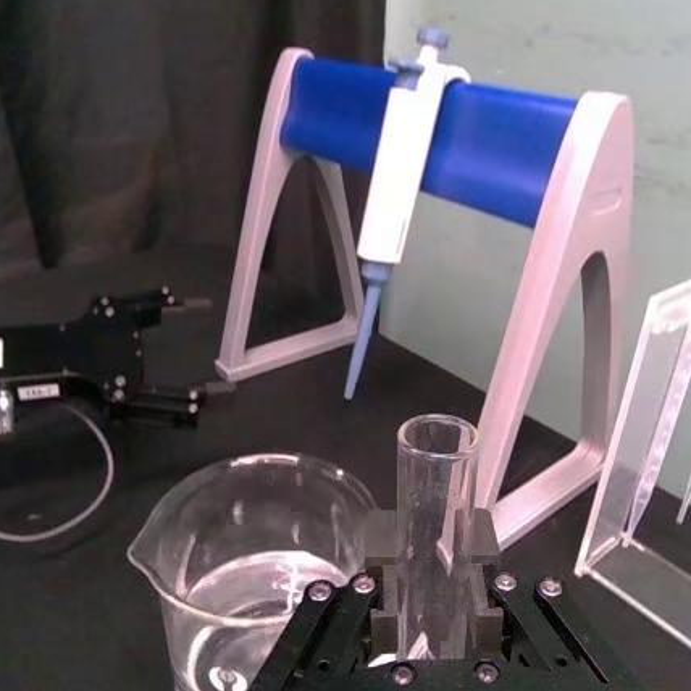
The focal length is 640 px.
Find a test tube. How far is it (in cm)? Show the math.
Position in the image: (436, 443)
Edges: (397, 536), (470, 536)
Size in pixels = 470 - 397 = 73 px
Physical size ≈ 1.7 cm
Distance = focal length × physical size / size in pixels = 640 × 1.7 / 73 = 14.9 cm
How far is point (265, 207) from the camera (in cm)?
52.9
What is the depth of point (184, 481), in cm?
28.0
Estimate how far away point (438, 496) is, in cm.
14.1
